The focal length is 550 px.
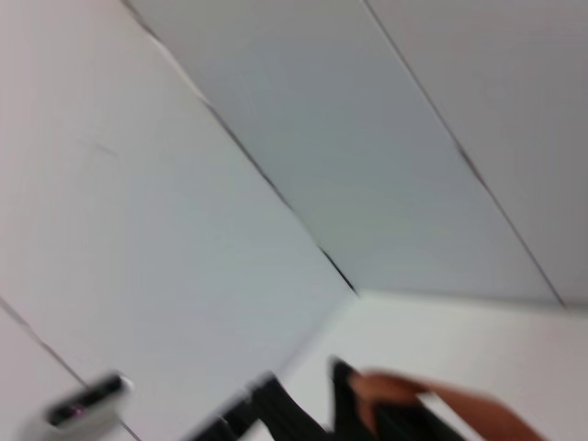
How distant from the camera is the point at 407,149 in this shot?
61.0 cm

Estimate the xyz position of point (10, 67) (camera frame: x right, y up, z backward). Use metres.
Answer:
(-0.380, 0.203, -0.737)

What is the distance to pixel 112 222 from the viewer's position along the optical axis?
2.580 feet

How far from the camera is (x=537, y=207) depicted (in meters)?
0.527

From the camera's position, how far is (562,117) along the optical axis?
44.0 cm

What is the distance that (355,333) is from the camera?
901mm

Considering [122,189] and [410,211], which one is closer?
[410,211]

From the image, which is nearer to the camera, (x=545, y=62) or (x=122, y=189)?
(x=545, y=62)

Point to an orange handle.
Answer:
(404, 400)

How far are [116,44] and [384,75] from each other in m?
0.438

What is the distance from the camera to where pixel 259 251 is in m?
0.883

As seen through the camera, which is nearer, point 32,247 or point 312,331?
point 32,247

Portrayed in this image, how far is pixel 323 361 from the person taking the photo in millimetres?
883

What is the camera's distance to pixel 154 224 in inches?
32.00

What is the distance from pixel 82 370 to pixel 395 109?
0.536 m

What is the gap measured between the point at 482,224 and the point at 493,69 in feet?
0.652

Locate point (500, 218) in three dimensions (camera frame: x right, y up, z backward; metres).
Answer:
(0.207, 0.004, -0.578)

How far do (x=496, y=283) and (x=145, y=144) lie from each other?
51.6cm
